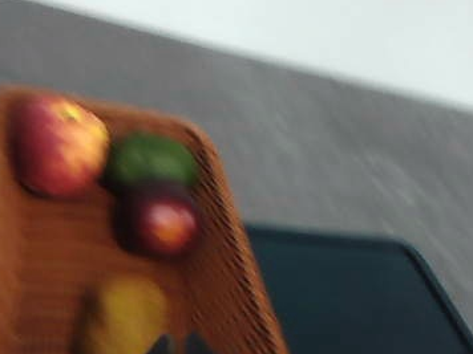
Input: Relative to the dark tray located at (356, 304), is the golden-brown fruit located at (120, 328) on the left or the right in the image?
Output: Left
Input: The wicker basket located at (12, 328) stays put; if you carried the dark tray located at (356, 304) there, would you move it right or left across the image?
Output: Left
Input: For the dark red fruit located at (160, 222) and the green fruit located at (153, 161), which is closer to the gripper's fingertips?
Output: The dark red fruit
